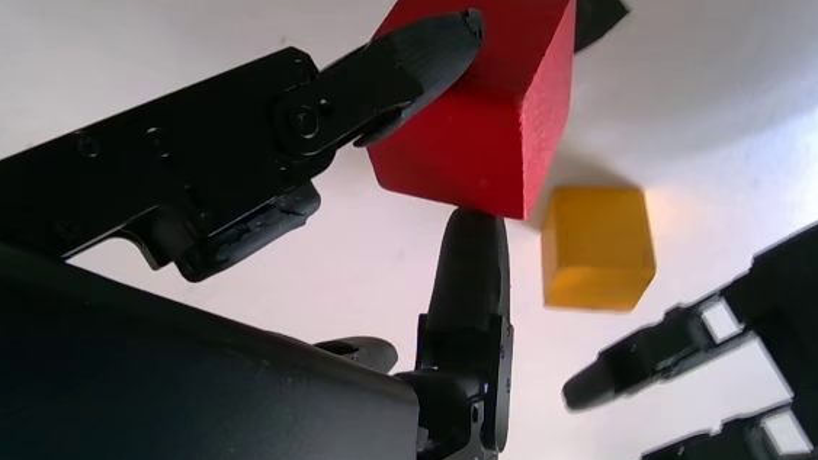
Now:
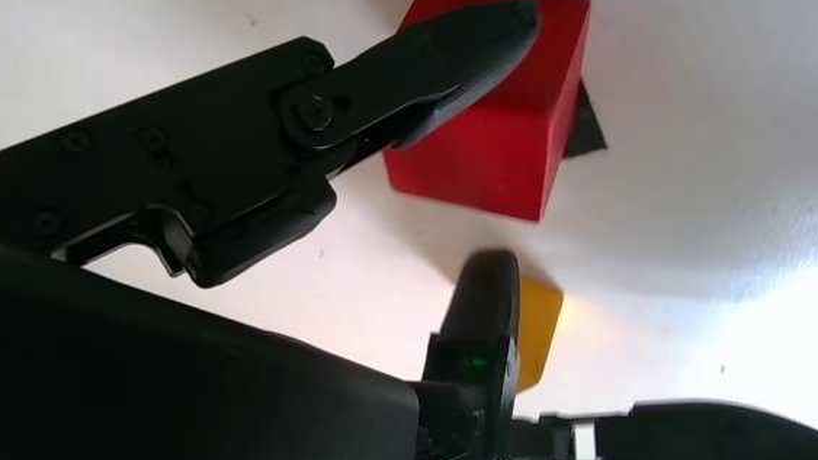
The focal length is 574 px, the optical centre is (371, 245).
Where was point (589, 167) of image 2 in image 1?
[618, 40]
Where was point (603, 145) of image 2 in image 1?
[626, 12]
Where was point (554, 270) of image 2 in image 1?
[619, 163]
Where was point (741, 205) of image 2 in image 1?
[774, 9]
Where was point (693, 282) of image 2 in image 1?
[761, 114]
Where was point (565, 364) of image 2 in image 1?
[671, 271]
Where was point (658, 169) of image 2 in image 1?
[683, 10]
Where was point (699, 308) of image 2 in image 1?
[777, 141]
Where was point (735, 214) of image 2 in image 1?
[772, 21]
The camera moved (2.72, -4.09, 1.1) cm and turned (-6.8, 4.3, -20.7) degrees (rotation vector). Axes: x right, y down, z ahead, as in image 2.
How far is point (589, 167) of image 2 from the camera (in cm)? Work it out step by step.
In image 1: (618, 40)
Lens distortion: small
With the camera's turn undone = (618, 40) rotated by (6.8, -4.3, 20.7) degrees = (646, 65)
Shift in y = 65 - 167 = -102 px
Pixels from centre = 65 - 245 = -180 px
Depth = (focal length × move down - pixels from centre × move ahead) / shift = (574 × (-4.09) - (-180) × 1.1) / (-102) = (-2347.66 - (-198)) / (-102) = -2149.66 / (-102) = 21.1 cm
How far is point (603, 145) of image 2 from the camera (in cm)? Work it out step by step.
In image 1: (626, 12)
Lens distortion: small
With the camera's turn undone = (626, 12) rotated by (6.8, -4.3, 20.7) degrees = (665, 41)
Shift in y = 41 - 145 = -104 px
Pixels from centre = 41 - 245 = -204 px
Depth = (focal length × move down - pixels from centre × move ahead) / shift = (574 × (-4.09) - (-204) × 1.1) / (-104) = (-2347.66 - (-224.4)) / (-104) = -2123.26 / (-104) = 20.4 cm
